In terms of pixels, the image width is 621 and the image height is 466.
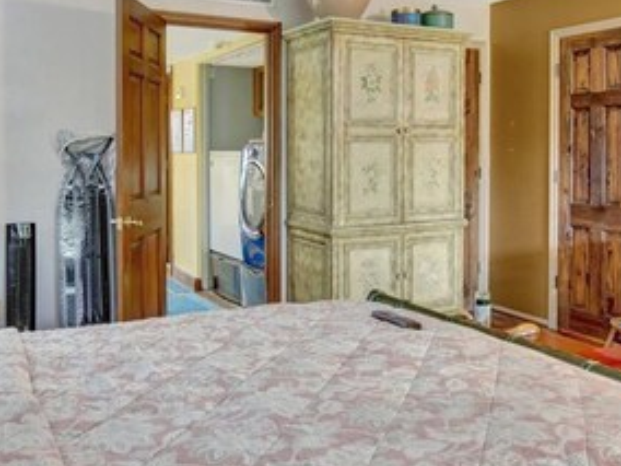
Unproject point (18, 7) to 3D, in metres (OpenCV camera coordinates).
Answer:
(-1.55, -1.19, 3.22)

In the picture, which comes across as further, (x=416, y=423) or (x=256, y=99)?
(x=256, y=99)

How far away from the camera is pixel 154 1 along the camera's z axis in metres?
3.60

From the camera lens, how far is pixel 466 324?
2225mm

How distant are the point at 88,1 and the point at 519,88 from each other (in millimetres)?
3189

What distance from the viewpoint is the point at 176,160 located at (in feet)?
21.8

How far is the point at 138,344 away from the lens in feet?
5.74

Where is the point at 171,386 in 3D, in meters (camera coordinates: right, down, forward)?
(-0.31, 0.34, 1.47)

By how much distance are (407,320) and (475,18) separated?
12.0 ft

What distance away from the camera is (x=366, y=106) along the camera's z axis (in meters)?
3.83

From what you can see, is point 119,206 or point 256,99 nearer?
point 119,206

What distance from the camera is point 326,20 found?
3.65 meters

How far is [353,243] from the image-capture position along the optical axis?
152 inches

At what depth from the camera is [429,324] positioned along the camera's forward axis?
2.08 m

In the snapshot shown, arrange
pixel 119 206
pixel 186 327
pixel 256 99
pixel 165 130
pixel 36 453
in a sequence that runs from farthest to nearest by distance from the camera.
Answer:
pixel 256 99
pixel 165 130
pixel 119 206
pixel 186 327
pixel 36 453

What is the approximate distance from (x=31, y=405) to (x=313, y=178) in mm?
2819

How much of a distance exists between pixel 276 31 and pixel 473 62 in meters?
1.80

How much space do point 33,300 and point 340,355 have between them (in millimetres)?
2266

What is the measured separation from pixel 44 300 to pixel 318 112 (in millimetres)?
1881

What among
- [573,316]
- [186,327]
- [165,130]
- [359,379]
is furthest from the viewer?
[573,316]

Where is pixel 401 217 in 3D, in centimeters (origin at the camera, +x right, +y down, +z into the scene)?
(55, -11, 403)

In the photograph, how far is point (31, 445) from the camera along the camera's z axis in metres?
1.08
